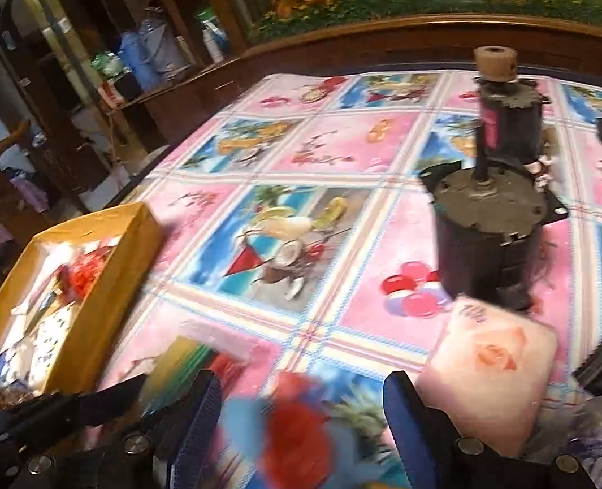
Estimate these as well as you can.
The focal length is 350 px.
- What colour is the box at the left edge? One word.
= Yellow
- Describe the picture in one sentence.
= A gripper reaches over a table with a colourful patterned tablecloth, holding black motor-like cylinders, a pink pack with a rose design, a yellow box of items and a blurry red and blue object.
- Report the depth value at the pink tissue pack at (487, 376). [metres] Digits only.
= 0.119
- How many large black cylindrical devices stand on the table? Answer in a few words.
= Two of them
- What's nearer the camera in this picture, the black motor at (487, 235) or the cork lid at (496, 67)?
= black motor
